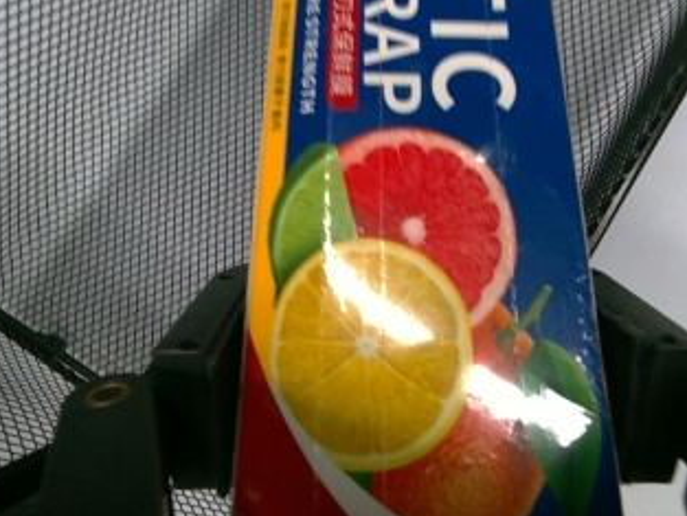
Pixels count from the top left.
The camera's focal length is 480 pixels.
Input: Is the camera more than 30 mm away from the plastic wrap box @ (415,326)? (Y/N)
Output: Y.
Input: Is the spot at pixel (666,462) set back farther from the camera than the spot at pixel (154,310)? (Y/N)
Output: N.
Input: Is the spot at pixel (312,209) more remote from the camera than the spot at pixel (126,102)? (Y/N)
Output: N.
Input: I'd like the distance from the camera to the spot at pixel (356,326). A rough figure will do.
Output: Approximately 58 mm.
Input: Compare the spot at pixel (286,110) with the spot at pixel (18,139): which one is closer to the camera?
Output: The spot at pixel (286,110).
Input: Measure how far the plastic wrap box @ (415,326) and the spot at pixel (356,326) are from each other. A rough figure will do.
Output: Approximately 7 mm.
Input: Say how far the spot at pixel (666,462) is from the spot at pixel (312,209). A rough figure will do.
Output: Approximately 60 mm.
